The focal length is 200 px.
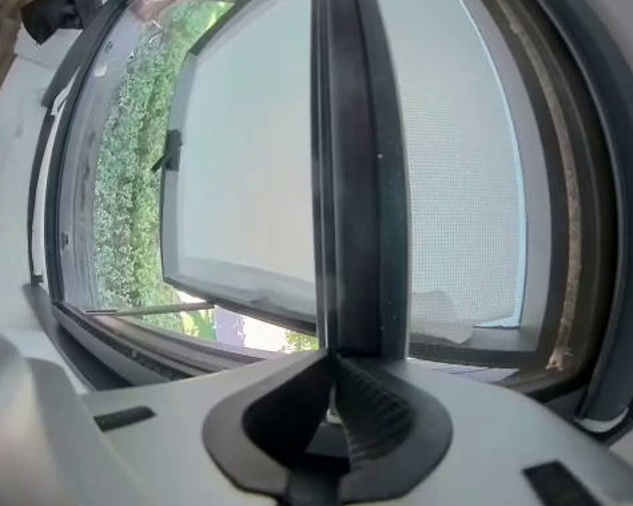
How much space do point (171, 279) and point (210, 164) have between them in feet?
1.08

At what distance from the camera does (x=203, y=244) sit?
1.484ft

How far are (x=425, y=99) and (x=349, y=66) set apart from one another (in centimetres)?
17.7

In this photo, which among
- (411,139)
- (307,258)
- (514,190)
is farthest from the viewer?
(307,258)

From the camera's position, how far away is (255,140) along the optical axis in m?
0.34

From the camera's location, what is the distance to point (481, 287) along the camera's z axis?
180 millimetres

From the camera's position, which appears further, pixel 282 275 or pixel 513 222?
pixel 282 275

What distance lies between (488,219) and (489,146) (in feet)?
0.28

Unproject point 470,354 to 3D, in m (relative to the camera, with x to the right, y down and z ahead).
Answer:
(0.144, 0.098, 0.149)

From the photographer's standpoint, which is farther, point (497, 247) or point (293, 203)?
point (293, 203)

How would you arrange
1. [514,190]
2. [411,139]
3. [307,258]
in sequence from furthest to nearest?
[307,258], [411,139], [514,190]

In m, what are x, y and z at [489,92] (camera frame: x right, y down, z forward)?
(0.201, -0.192, 0.150)

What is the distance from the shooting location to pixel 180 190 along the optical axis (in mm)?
524

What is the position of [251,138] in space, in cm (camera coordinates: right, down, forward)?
(-12.6, -21.8, 34.9)

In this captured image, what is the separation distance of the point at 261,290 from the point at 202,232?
0.25 m

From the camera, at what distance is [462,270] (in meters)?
0.19

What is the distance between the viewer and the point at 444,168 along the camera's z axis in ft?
0.63

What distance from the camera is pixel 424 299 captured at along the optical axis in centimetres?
21.2

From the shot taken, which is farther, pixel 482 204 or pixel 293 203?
pixel 293 203

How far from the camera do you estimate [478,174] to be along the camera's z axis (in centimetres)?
17.4

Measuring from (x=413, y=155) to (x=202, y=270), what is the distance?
1.606 ft

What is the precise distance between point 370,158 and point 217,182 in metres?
0.42

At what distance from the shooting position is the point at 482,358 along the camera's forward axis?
143 mm
